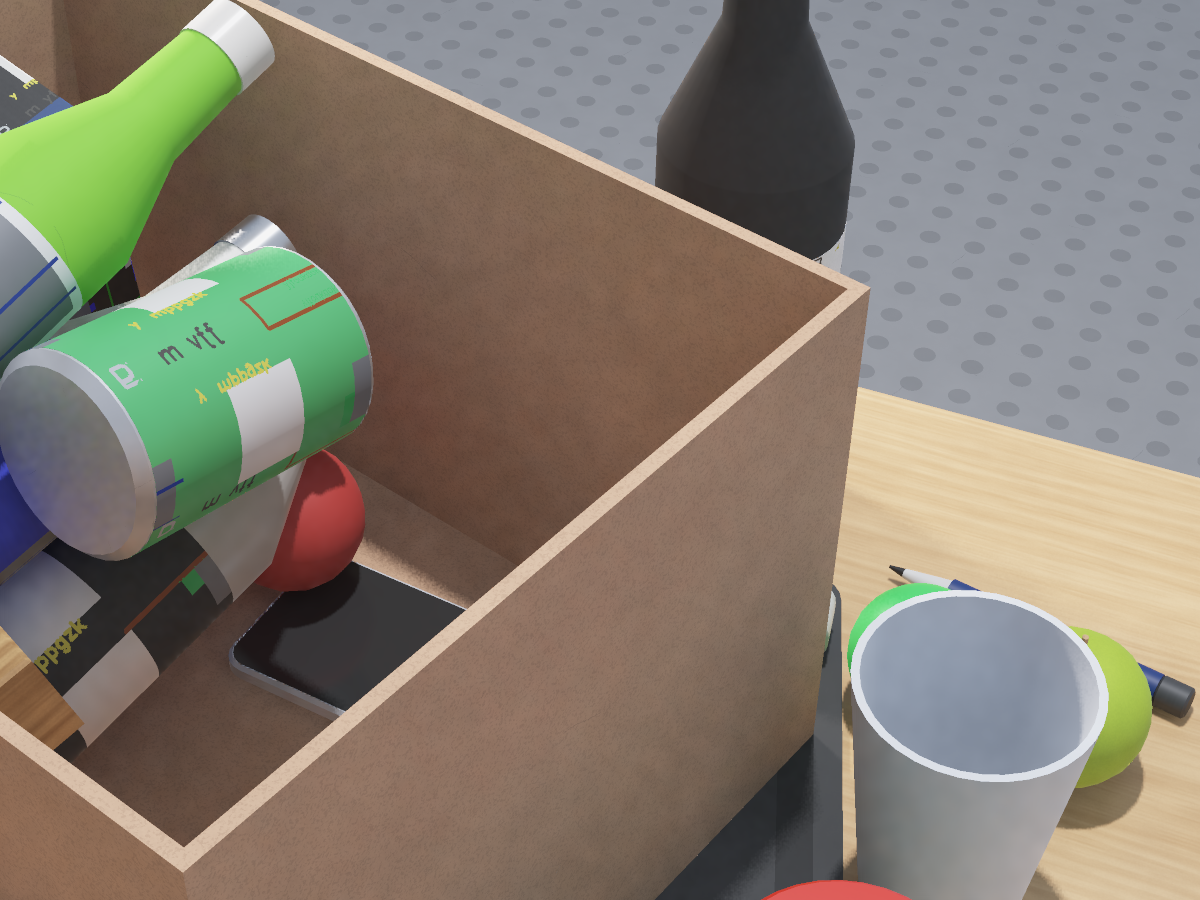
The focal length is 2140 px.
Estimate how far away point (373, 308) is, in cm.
86.7
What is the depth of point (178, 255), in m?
0.942
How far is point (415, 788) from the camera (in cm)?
59.0
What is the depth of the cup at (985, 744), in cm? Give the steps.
True span ~ 7.9 cm
Edges: (853, 744), (1094, 744)
Span in the image = 1094 - 853 = 241 px
Distance from the camera = focal length * true span / span in the image = 2140 * 7.9 / 241 = 70.1 cm
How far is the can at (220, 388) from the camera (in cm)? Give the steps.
True span ~ 12.6 cm
Edges: (14, 482), (361, 325)
Span in the image = sqrt((361 - 14)**2 + (482 - 325)**2) = 381 px
Distance from the camera = focal length * true span / span in the image = 2140 * 12.6 / 381 = 70.8 cm
